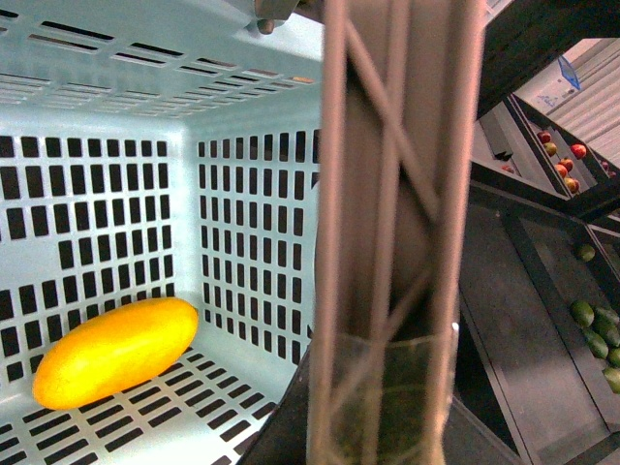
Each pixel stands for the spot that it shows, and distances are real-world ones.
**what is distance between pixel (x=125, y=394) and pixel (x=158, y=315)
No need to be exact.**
6 cm

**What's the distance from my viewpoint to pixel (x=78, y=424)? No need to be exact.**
26 cm

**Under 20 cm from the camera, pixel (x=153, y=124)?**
nope

